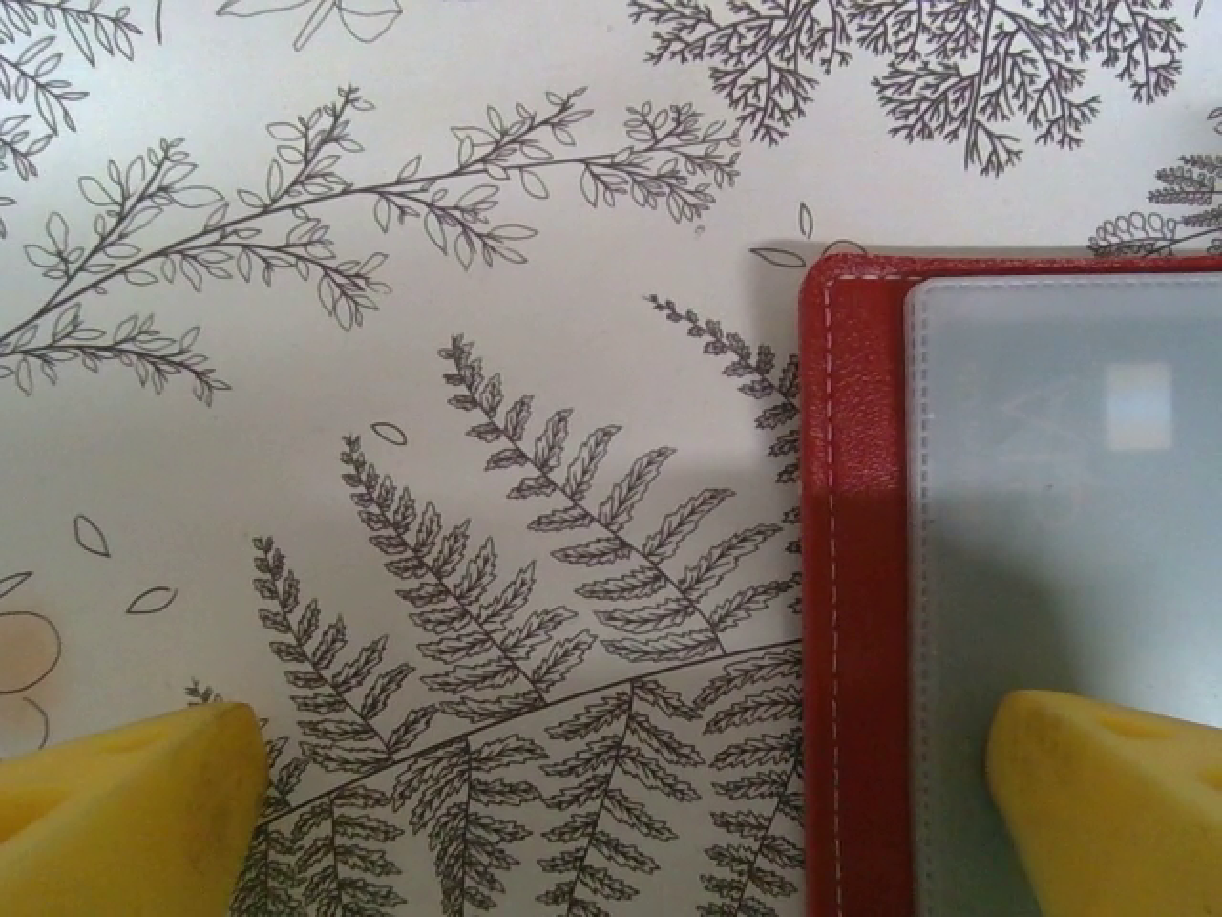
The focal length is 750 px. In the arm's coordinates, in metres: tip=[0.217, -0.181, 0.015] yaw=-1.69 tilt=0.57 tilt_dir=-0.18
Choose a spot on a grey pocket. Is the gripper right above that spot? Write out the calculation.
Grey pocket: at (1070, 574)
Going straight down, the gripper lands at: (629, 722)
Error right in the image ≈ 0.057 m
Error up in the image ≈ 0.019 m
Image right, in the arm's axes = (cos(yaw), sin(yaw)) = (cos(-1.69), sin(-1.69)) = (-0.119, -0.993)
Image up, in the arm's axes = (-sin(yaw), cos(yaw)) = (0.993, -0.119)
Move = error right × image right + error up × image up = 0.057 × (-0.119, -0.993) + 0.019 × (0.993, -0.119) = (0.012, -0.059) m
Goal = tip + move = (0.217, -0.181) + (0.012, -0.059) = (0.229, -0.240) m
Distance to move = √(0.012² + (-0.059)²) = 0.060 m
Lined up (within 0.02 m)? 0.060 ≥ 0.02, so no
